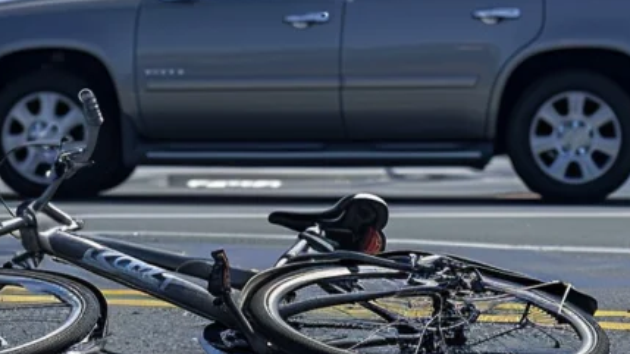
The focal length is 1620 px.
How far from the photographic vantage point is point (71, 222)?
4776 mm

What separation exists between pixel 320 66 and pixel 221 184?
3811 millimetres

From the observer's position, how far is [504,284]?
14.9ft

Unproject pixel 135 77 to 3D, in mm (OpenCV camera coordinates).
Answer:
(-1121, -625, 10139)

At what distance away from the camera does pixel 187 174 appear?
1508 centimetres

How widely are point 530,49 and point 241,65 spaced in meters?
1.78

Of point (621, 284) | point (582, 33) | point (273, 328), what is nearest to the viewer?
point (273, 328)

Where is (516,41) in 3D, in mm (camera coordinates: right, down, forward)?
(1231, -826, 9906)

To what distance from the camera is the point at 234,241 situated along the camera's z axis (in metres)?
7.62

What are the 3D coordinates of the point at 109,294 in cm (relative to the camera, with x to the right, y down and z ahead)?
(-76, 43, 601)

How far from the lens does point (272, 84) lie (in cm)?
1003

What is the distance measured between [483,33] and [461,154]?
762 millimetres

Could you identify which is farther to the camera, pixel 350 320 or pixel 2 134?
pixel 2 134

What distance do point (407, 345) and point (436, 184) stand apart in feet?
31.7

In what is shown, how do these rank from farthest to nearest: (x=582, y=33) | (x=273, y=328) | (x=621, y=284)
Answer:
(x=582, y=33) > (x=621, y=284) > (x=273, y=328)

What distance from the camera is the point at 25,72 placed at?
1050cm

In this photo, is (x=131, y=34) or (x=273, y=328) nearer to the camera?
(x=273, y=328)

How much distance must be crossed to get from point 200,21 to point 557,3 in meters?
2.21

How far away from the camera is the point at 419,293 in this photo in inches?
172

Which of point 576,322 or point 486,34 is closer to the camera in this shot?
point 576,322

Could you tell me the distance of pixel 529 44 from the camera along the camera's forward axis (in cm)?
990

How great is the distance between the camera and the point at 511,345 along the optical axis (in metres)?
4.48

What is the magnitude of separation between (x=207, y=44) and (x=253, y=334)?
5.94 m
